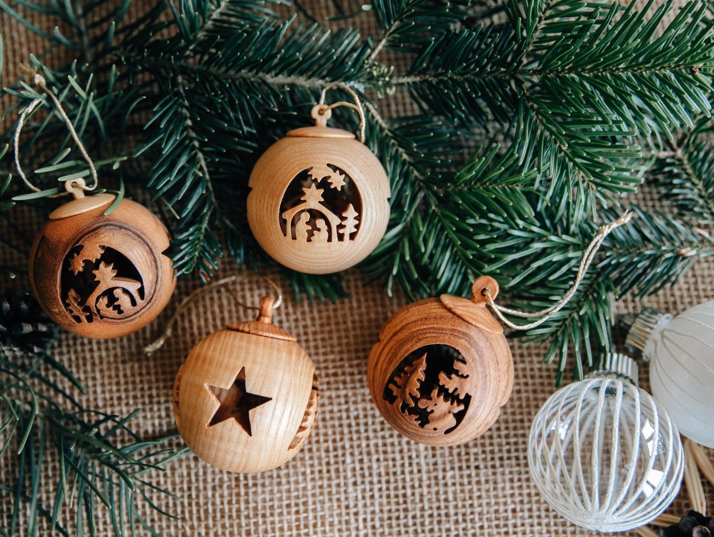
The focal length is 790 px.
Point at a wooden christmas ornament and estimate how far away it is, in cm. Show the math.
Pixel: (319, 197)
Opposite edges: (309, 271), (330, 86)
Size in the image = √((330 - 309)² + (271 - 86)²) = 186 px
Actual size ≈ 7.8 cm
Distance from the camera = focal length × actual size / size in the image = 790 × 7.8 / 186 = 33.1 cm
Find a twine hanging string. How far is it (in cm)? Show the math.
Pixel: (569, 292)
Opposite edges: (507, 325), (631, 218)
Size in the image = √((631 - 507)² + (325 - 218)²) = 164 px
Actual size ≈ 7.2 cm
Distance from the camera = focal length × actual size / size in the image = 790 × 7.2 / 164 = 34.7 cm
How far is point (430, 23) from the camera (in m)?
0.356
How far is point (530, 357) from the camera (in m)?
0.388
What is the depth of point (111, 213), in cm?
33.2
